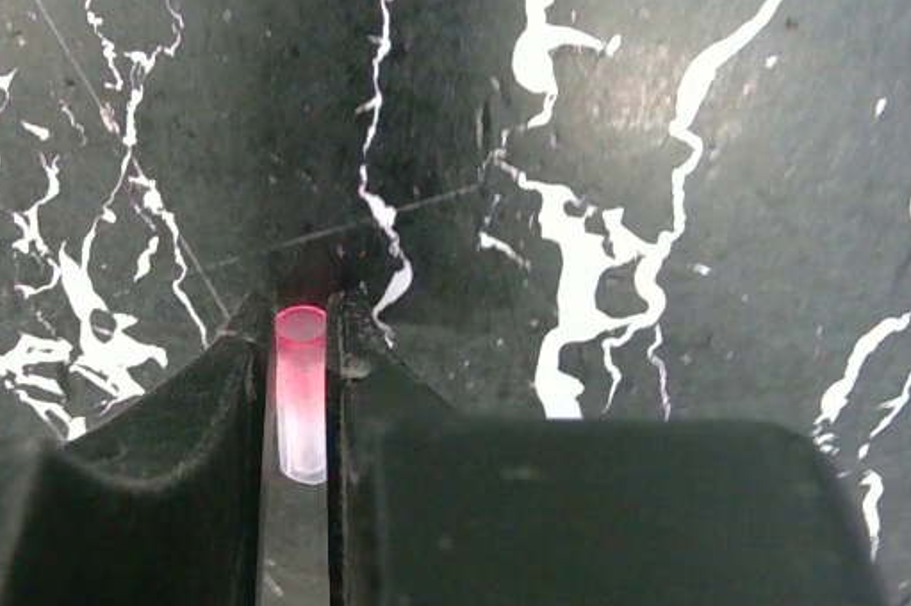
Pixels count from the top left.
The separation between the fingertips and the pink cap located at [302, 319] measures 6 millimeters.
